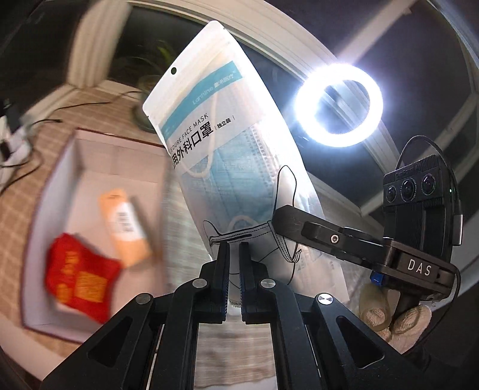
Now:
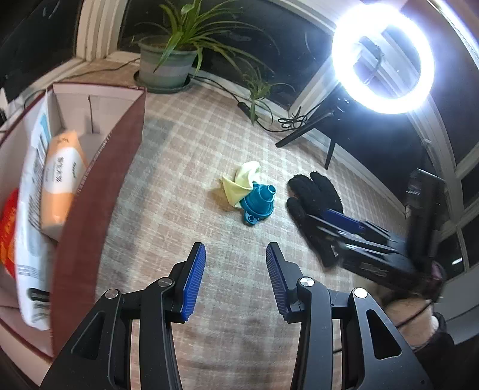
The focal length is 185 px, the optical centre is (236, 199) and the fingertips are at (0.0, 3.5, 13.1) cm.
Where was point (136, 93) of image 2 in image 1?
[160, 149]
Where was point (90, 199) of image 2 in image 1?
[159, 241]
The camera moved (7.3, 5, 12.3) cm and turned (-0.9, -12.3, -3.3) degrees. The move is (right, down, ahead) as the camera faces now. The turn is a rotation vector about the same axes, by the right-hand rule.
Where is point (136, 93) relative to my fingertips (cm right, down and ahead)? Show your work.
Match in image 1: (160, 149)
Lens distortion: too large to triangulate
Depth ≈ 18.9 cm
Right of the camera ≈ -13.3 cm
Down from the camera ≈ -14.1 cm
Offset = (right, down, depth) - fingertips = (-13.3, -14.1, 18.9) - (0.0, 3.5, 13.1) = (-13.3, -17.6, 5.8) cm
Between the fingers? no
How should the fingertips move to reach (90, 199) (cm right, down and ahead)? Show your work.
Match in image 1: (159, 241)
Lens distortion: too large to triangulate
Depth ≈ 12.2 cm
Right of the camera ≈ -12.6 cm
Down from the camera ≈ -0.1 cm
Offset = (right, down, depth) - fingertips = (-12.6, -0.1, 12.2) - (0.0, 3.5, 13.1) = (-12.6, -3.6, -0.9) cm
Between the fingers? no
